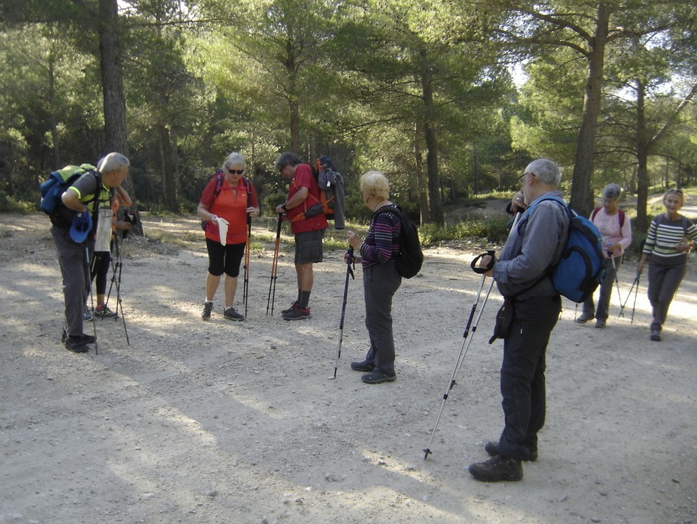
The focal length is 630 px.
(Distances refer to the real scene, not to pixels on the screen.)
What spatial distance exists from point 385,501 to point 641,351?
432 centimetres

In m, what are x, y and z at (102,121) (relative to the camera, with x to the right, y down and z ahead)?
(-10.07, -5.73, 25.89)

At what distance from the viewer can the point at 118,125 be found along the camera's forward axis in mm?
12734

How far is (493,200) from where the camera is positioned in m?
37.4

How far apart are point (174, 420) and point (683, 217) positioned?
5.98 m

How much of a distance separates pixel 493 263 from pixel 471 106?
1441 cm

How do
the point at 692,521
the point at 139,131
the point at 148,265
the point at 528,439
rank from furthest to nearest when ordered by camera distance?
1. the point at 139,131
2. the point at 148,265
3. the point at 528,439
4. the point at 692,521

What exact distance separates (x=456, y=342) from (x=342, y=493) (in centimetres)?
341

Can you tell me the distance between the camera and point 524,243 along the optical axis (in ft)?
11.5

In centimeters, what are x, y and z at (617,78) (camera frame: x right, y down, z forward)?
(751, -513, 1766)

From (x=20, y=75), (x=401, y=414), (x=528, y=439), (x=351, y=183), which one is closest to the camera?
(x=528, y=439)

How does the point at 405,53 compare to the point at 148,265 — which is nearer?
the point at 148,265

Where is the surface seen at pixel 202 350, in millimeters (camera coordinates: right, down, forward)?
(-1427, 864, 6191)

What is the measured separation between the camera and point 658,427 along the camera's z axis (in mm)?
4691

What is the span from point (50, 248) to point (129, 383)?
766cm

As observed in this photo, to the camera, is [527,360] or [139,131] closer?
[527,360]

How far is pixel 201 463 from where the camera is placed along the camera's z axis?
153 inches

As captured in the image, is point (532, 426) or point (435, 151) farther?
point (435, 151)

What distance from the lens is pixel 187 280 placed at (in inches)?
375

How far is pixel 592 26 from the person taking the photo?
523 inches

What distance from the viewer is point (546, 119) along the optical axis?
2033cm

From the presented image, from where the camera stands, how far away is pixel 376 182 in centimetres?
499

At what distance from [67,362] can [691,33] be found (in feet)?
41.6
